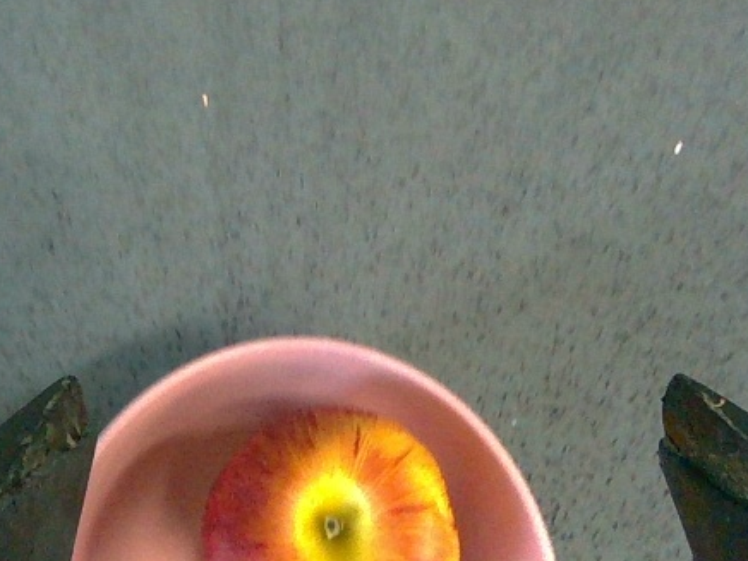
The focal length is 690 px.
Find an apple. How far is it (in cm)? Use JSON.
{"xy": [330, 536], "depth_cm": 16.7}
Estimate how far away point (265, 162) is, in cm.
30.0
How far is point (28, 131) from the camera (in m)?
0.299
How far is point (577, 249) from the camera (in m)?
0.288
